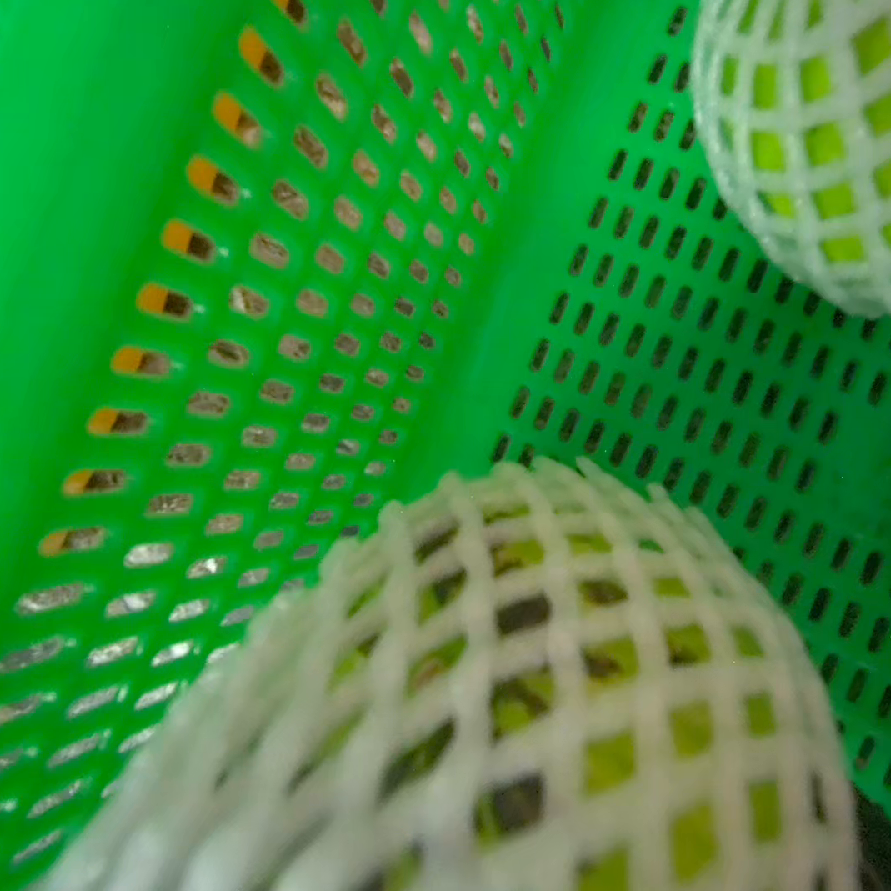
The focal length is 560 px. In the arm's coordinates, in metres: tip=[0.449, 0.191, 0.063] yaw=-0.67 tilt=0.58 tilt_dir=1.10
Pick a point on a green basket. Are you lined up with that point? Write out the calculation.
Green basket: pixel (301, 234)
Spot straight below the gripper: (525, 662)
Gap right in the image: about -0.027 m
Gap up in the image: about 0.072 m
Image right, in the arm's axes = (cos(yaw), sin(yaw)) = (cos(-0.67), sin(-0.67)) = (0.784, -0.621)
Image up, in the arm's axes = (-sin(yaw), cos(yaw)) = (0.621, 0.784)
Move = gap right * image right + gap up * image up = -0.027 * (0.784, -0.621) + 0.072 * (0.621, 0.784) = (0.024, 0.073) m
New position = tip + move = (0.449, 0.191) + (0.024, 0.073) = (0.473, 0.264) m
Distance to move = sqrt(0.024^2 + 0.073^2) = 0.077 m
Lined up (within 0.02 m)? 0.077 >= 0.02, so no
